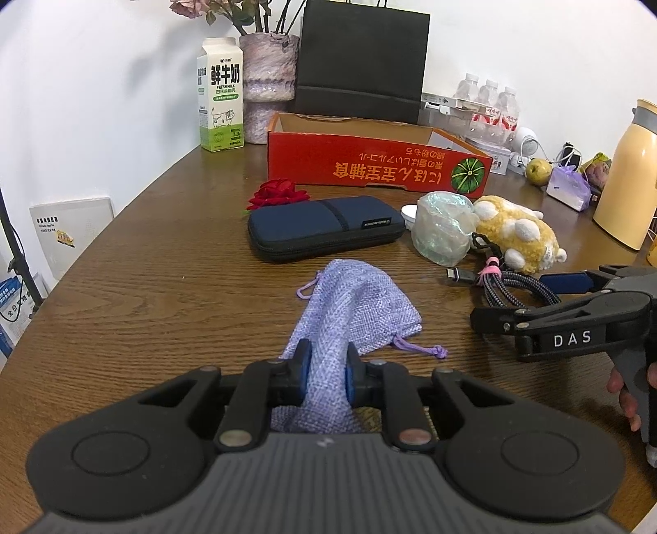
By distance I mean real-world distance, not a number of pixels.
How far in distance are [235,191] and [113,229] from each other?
0.522 ft

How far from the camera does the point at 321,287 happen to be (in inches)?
7.11

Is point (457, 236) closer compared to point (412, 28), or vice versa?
point (457, 236)

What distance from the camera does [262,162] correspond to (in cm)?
47.5

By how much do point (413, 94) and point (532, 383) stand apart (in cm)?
56.9

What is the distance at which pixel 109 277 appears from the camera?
0.214 m

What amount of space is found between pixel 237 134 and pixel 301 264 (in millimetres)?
427

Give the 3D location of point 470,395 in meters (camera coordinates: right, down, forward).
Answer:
(0.044, 0.038, 0.082)

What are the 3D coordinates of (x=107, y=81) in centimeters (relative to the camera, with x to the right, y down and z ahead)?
(-57.5, -50.6, 52.8)

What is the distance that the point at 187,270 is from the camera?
9.08 inches

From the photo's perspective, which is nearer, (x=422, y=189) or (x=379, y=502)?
(x=379, y=502)

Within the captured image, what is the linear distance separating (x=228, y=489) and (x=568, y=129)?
1094 mm

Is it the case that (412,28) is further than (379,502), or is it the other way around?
(412,28)

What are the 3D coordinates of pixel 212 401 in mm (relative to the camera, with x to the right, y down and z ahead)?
(-34, 38, 81)

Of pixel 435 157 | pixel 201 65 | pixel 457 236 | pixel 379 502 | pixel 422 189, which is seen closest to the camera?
pixel 379 502

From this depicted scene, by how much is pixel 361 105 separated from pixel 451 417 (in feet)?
1.990

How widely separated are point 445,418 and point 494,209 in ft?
0.775

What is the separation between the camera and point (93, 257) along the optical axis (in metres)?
0.235

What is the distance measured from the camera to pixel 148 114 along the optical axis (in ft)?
2.000

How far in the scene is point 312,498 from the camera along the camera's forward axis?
42 mm

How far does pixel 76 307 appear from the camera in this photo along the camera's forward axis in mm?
180

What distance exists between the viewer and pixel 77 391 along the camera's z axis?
127 millimetres

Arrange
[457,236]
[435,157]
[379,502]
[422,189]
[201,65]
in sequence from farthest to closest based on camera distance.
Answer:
1. [201,65]
2. [422,189]
3. [435,157]
4. [457,236]
5. [379,502]
